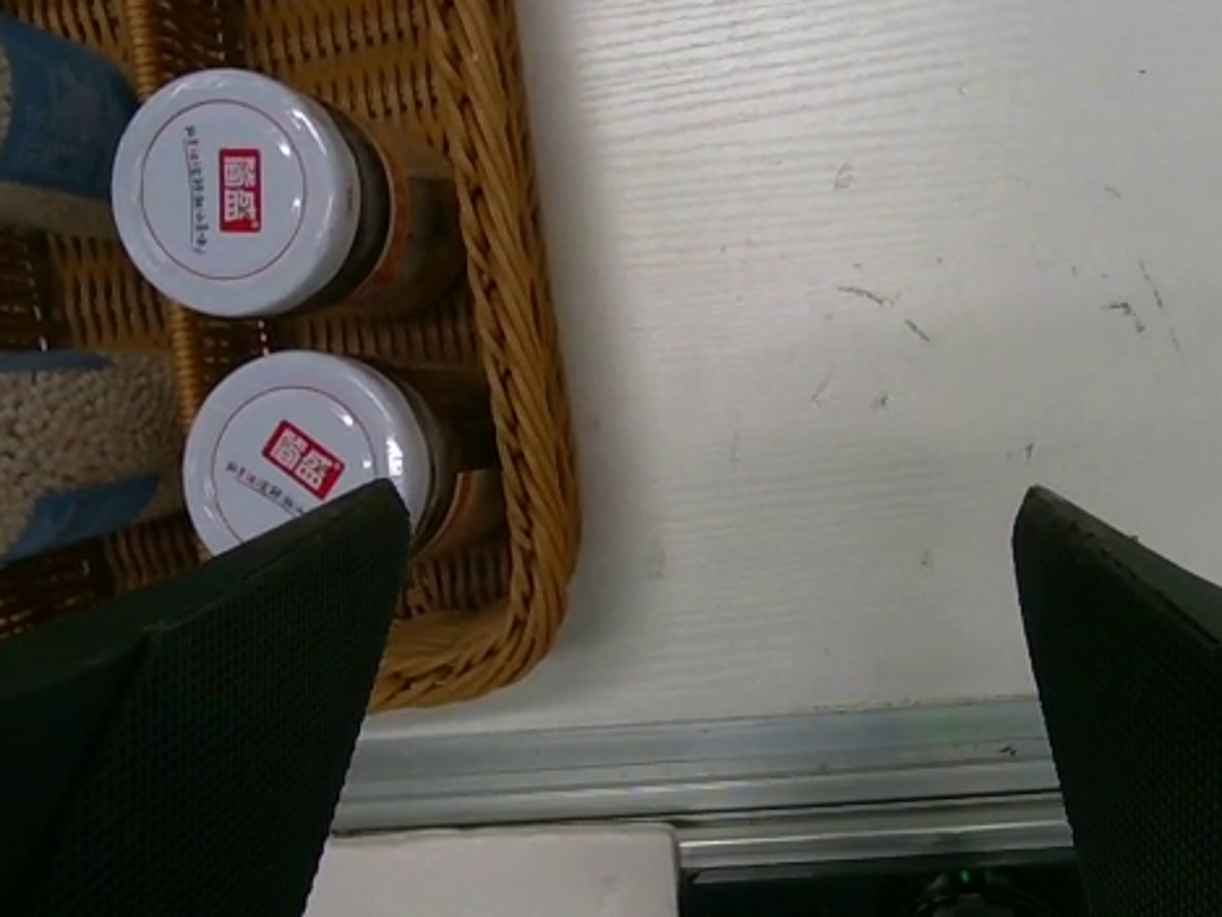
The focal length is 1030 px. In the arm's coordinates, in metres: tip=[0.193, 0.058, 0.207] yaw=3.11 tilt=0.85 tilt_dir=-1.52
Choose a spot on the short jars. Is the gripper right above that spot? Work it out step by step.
Short jars: pixel (241, 192)
Where the gripper would land: (790, 424)
Offset right in the picture ≈ -0.130 m
Offset up in the picture ≈ 0.063 m
Picture right, in the arm's axes = (cos(yaw), sin(yaw)) = (cos(3.11), sin(3.11)) = (-1.000, 0.032)
Picture up, in the arm's axes = (-sin(yaw), cos(yaw)) = (-0.032, -1.000)
Move = offset right × picture right + offset up × picture up = -0.130 × (-1.000, 0.032) + 0.063 × (-0.032, -1.000) = (0.128, -0.067) m
Target = tip + move = (0.193, 0.058) + (0.128, -0.067) = (0.321, -0.009) m
Length of the move = √(0.128² + (-0.067)²) = 0.144 m
Lined up (within 0.02 m)? 0.144 ≥ 0.02, so no
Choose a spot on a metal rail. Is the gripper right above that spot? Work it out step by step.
Metal rail: pixel (698, 761)
Where the gripper would land: (790, 424)
Offset right in the picture ≈ -0.031 m
Offset up in the picture ≈ -0.119 m
Picture right, in the arm's axes = (cos(yaw), sin(yaw)) = (cos(3.11), sin(3.11)) = (-1.000, 0.032)
Picture up, in the arm's axes = (-sin(yaw), cos(yaw)) = (-0.032, -1.000)
Move = offset right × picture right + offset up × picture up = -0.031 × (-1.000, 0.032) + (-0.119) × (-0.032, -1.000) = (0.035, 0.118) m
Target = tip + move = (0.193, 0.058) + (0.035, 0.118) = (0.228, 0.176) m
Length of the move = √(0.035² + 0.118²) = 0.123 m
Lined up (within 0.02 m)? 0.123 ≥ 0.02, so no
